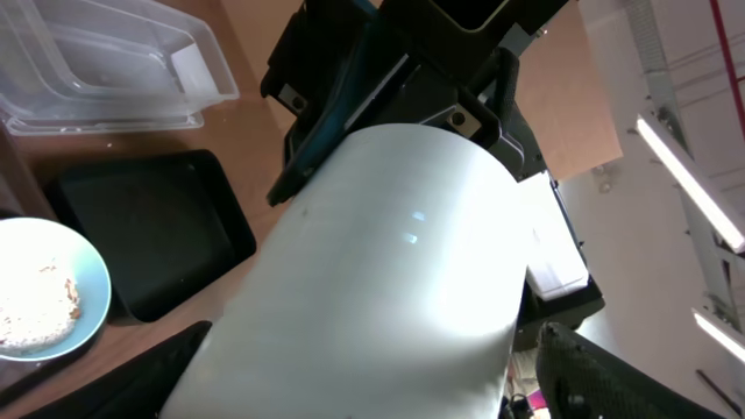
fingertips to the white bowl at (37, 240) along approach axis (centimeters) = 22.4
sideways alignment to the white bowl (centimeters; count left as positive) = 31.0
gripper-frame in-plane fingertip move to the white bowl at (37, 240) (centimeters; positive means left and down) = (31.0, 10.3)
